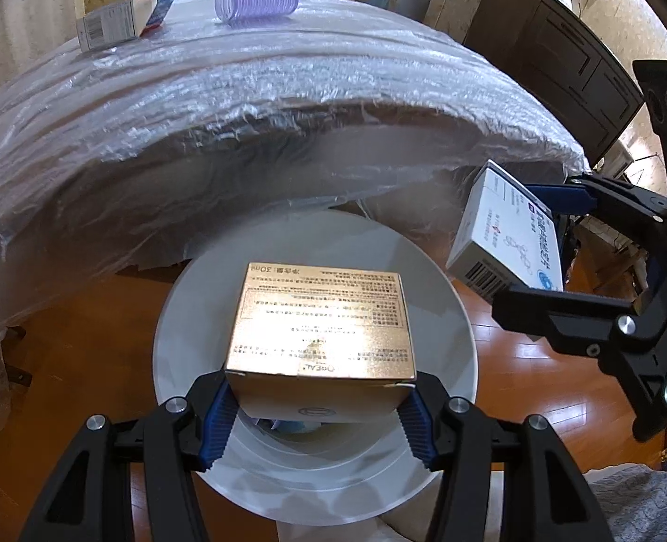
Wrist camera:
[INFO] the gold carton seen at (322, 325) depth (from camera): 8.5 cm
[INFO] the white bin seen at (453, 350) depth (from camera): 26.5 cm
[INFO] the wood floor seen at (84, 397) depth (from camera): 57.2 cm
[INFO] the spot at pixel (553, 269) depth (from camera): 8.8 cm
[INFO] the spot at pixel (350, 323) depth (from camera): 8.7 cm
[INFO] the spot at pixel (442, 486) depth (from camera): 5.3 cm
